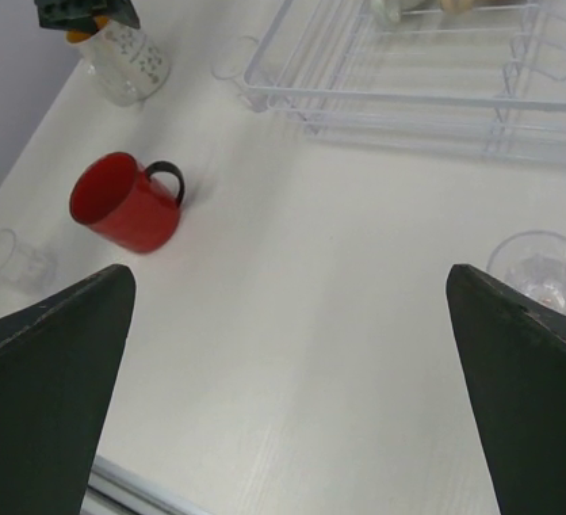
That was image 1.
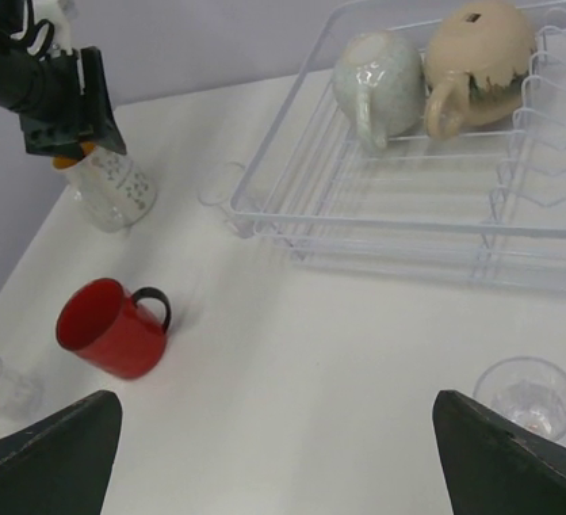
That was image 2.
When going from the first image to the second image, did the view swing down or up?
up
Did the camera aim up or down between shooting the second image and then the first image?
down
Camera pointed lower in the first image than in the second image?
yes
